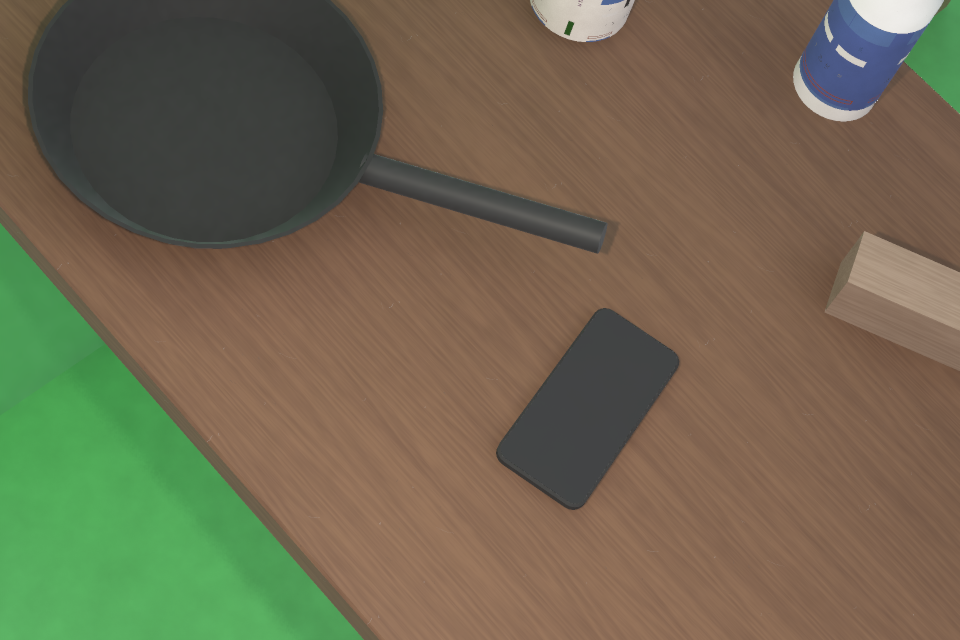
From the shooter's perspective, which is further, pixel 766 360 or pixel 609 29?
pixel 609 29

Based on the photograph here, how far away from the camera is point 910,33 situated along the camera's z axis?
50.65 inches

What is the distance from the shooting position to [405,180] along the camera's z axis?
4.052 ft

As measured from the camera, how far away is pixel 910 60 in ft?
8.57

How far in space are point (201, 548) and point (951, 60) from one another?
4.263 feet

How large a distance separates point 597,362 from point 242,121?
0.30 m

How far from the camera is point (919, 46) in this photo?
8.623 ft

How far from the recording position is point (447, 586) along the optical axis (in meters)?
1.16

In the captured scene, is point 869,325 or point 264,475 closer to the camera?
point 264,475

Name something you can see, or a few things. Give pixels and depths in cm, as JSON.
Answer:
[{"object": "phone", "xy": [587, 408], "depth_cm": 122.7}]

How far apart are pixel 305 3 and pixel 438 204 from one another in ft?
0.61

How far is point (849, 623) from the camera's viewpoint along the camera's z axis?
1.20m

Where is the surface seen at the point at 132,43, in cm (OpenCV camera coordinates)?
(-24.8, -19.7, 129.7)

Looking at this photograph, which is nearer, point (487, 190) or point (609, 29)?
point (487, 190)

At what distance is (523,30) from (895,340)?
35.8 cm

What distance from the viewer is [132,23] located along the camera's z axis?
1.30 meters

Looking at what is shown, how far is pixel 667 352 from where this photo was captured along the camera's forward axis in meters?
1.26

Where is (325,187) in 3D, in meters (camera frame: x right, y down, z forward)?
(-0.107, -0.092, 1.266)
